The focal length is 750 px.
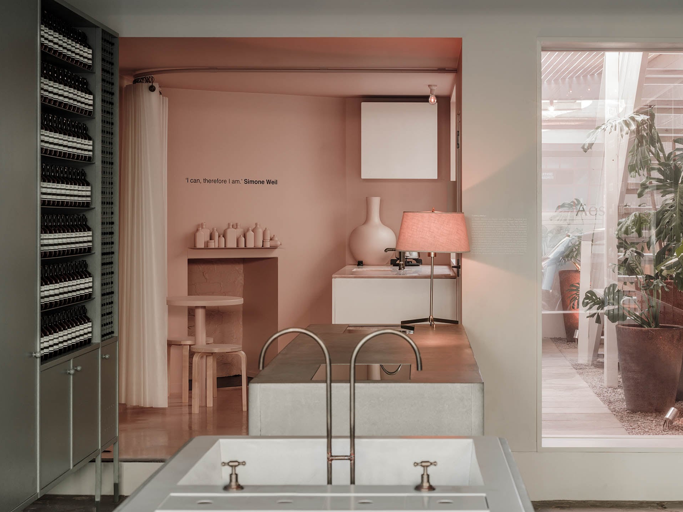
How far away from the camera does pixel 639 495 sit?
170 inches

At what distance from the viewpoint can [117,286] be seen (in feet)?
14.3

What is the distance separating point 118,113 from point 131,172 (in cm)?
154

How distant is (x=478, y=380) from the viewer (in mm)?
2863

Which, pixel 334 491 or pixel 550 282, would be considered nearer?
pixel 334 491

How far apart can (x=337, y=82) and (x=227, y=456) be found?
4.94 meters

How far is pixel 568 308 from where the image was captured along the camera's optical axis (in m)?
4.47

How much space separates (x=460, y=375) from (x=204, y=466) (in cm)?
136

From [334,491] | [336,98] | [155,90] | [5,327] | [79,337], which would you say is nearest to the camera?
[334,491]

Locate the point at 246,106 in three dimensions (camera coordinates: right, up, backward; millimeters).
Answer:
(-915, 1447, -7248)

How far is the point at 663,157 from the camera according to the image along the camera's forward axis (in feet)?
14.5

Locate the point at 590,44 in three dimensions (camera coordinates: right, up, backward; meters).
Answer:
(1.46, 1.24, -4.38)

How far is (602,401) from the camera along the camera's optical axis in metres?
4.45

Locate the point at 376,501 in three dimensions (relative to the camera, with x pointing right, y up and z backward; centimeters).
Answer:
(8, -53, -161)

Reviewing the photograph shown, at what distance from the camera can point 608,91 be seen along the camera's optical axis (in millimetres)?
4448

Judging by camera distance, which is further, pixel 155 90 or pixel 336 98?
pixel 336 98

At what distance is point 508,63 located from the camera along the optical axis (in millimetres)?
4380

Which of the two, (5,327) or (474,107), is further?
(474,107)

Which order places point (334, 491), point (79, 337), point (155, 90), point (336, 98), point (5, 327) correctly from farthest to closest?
1. point (336, 98)
2. point (155, 90)
3. point (79, 337)
4. point (5, 327)
5. point (334, 491)

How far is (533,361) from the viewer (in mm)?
4400

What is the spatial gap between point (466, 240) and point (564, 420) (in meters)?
1.25

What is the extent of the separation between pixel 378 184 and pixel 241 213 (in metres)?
1.43

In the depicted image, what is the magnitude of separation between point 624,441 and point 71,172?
3.48 meters
